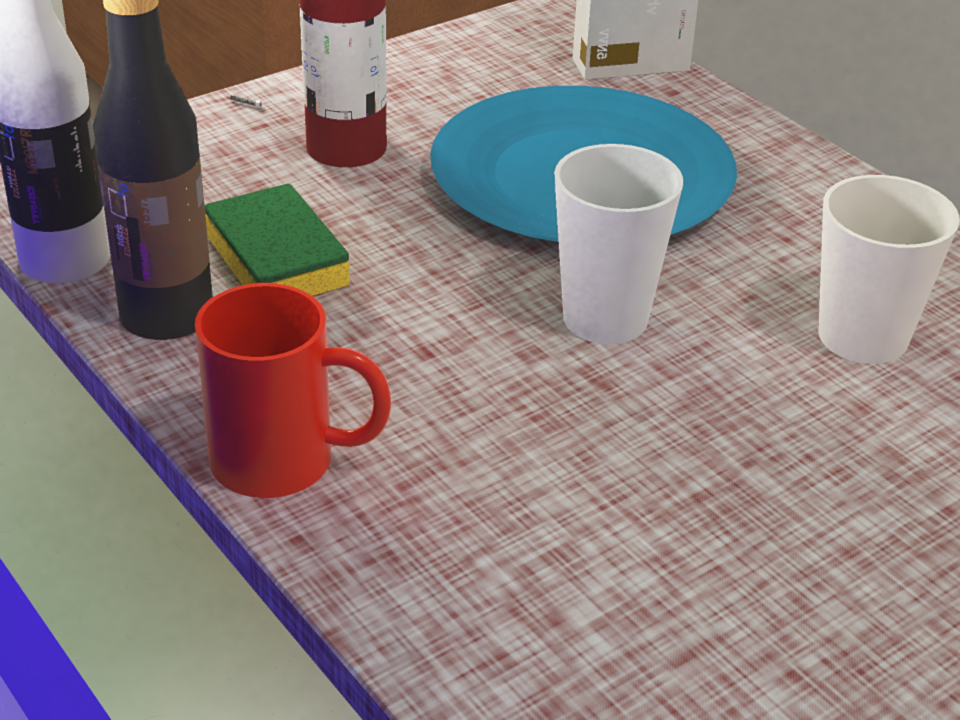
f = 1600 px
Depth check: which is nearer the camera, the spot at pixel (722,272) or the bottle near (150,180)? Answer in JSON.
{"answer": "bottle near (150,180)"}
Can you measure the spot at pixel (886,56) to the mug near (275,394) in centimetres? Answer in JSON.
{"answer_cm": 227.7}
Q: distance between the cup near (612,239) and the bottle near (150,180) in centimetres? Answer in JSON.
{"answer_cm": 27.4}
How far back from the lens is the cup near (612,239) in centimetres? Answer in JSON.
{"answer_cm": 95.3}
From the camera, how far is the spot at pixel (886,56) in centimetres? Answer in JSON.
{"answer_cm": 288.7}
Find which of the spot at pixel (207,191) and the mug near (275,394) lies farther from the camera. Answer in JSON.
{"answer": "spot at pixel (207,191)"}
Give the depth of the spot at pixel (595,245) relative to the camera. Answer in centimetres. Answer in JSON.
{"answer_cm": 96.0}
